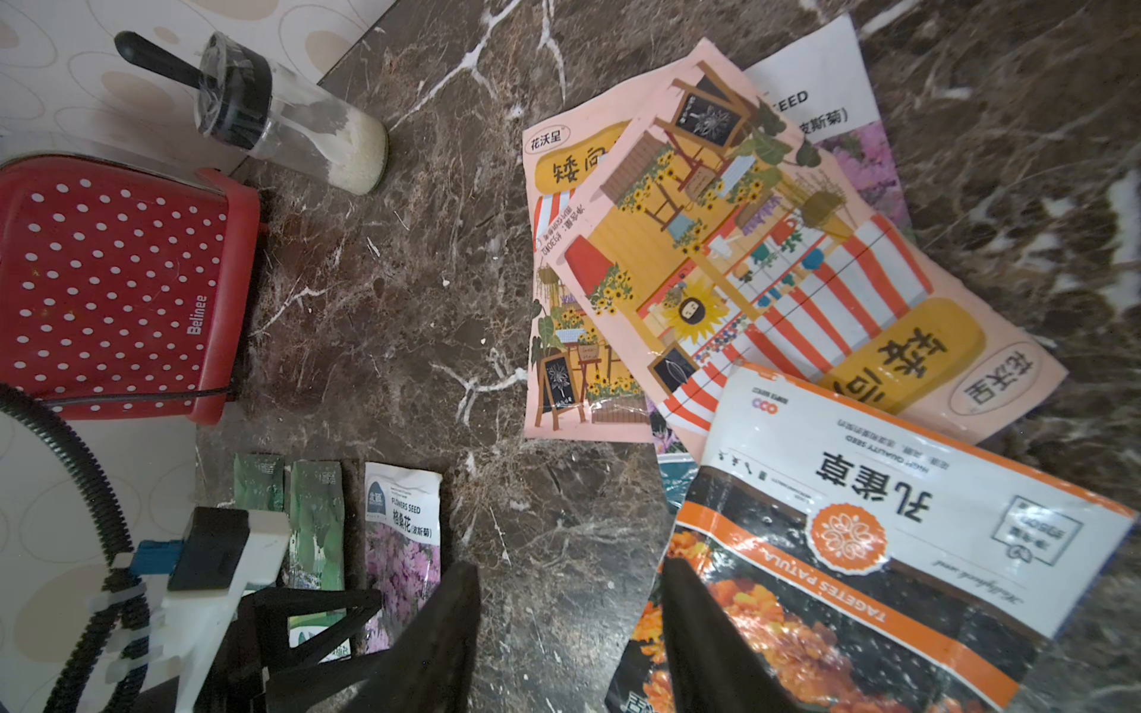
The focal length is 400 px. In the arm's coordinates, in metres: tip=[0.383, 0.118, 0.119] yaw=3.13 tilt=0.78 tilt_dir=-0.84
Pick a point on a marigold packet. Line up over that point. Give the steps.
Marigold packet: at (893, 558)
Spot straight below the gripper: (687, 500)
Gap right in the image ≈ 0.068 m
Gap up in the image ≈ -0.011 m
Image right, in the arm's axes = (cos(yaw), sin(yaw)) = (cos(3.13), sin(3.13)) = (-1.000, 0.012)
Image up, in the arm's axes = (-sin(yaw), cos(yaw)) = (-0.012, -1.000)
Move = gap right × image right + gap up × image up = 0.068 × (-1.000, 0.012) + (-0.011) × (-0.012, -1.000) = (-0.068, 0.012) m
New position = tip + move = (0.383, 0.118) + (-0.068, 0.012) = (0.315, 0.130) m
Length of the move = √((-0.068)² + 0.012²) = 0.069 m
Lined up to begin with (within 0.02 m)? 0.069 ≥ 0.02, so no
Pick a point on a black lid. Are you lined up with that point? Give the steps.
Black lid: at (235, 90)
Spot straight below the gripper: (687, 500)
Gap right in the image ≈ -0.259 m
Gap up in the image ≈ 0.219 m
Image right, in the arm's axes = (cos(yaw), sin(yaw)) = (cos(3.13), sin(3.13)) = (-1.000, 0.012)
Image up, in the arm's axes = (-sin(yaw), cos(yaw)) = (-0.012, -1.000)
Move = gap right × image right + gap up × image up = -0.259 × (-1.000, 0.012) + 0.219 × (-0.012, -1.000) = (0.256, -0.222) m
New position = tip + move = (0.383, 0.118) + (0.256, -0.222) = (0.639, -0.104) m
Length of the move = √(0.256² + (-0.222)²) = 0.339 m
Lined up (within 0.02 m)? 0.339 ≥ 0.02, so no
